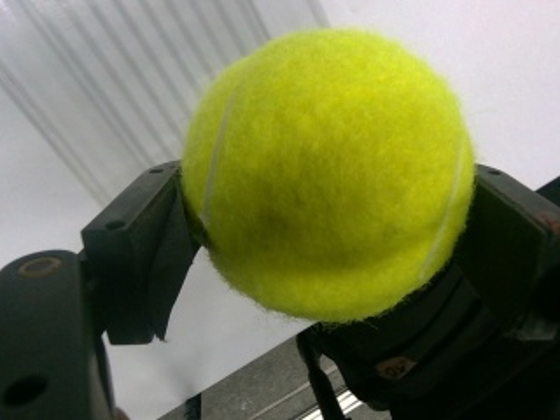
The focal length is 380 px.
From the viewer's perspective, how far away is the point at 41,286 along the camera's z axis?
7.0 cm

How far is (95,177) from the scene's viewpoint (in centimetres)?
18.7

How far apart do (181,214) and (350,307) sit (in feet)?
0.163

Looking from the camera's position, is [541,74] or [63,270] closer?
[63,270]

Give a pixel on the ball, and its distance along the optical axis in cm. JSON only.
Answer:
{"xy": [326, 175], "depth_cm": 8.1}

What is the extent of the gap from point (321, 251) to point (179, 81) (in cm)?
14.3

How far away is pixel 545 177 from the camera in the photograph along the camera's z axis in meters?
0.273

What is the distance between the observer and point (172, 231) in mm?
97

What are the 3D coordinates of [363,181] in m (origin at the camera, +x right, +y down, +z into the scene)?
(0.018, -0.006, 0.081)

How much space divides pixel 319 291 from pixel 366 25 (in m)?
0.189

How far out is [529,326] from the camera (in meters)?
0.079

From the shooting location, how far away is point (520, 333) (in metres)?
0.080

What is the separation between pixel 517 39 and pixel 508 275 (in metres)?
0.247

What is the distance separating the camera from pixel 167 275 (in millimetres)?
93

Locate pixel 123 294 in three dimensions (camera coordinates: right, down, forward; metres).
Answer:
(-0.032, 0.017, 0.080)

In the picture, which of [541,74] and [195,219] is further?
[541,74]

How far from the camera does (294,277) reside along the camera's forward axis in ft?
0.295

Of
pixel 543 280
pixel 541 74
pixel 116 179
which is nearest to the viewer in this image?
pixel 543 280
